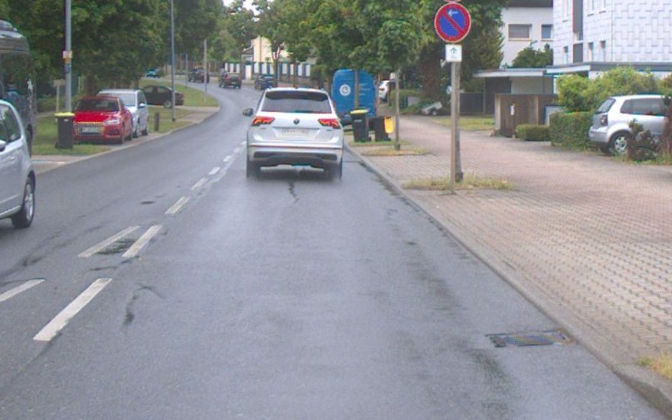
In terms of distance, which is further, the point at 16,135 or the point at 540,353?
the point at 16,135

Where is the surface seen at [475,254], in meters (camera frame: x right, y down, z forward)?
(1.35, 0.41, 13.27)

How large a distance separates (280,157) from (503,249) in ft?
39.2

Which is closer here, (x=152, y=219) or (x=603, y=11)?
(x=152, y=219)

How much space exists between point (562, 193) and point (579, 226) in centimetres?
494

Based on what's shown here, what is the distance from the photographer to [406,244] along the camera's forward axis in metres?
14.0

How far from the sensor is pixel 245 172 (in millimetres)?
24797

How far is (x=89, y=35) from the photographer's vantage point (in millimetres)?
42657

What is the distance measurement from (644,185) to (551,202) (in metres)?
3.13

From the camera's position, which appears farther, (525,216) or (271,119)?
(271,119)

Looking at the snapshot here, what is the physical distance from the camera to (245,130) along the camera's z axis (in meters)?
24.8

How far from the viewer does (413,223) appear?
1623 cm

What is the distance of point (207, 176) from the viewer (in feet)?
80.1

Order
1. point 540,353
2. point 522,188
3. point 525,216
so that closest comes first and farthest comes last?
point 540,353
point 525,216
point 522,188

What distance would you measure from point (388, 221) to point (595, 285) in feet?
20.1

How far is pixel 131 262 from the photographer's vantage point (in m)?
12.7

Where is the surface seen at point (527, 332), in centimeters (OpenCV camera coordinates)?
(125, 75, 896)

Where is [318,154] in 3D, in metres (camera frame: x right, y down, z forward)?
(-0.32, -0.96, 24.81)

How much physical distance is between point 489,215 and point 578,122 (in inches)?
768

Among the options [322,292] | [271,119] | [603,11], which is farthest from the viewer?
[603,11]

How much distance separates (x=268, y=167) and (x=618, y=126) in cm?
984

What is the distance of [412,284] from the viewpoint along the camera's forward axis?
11.1 m

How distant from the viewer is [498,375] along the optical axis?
757 cm
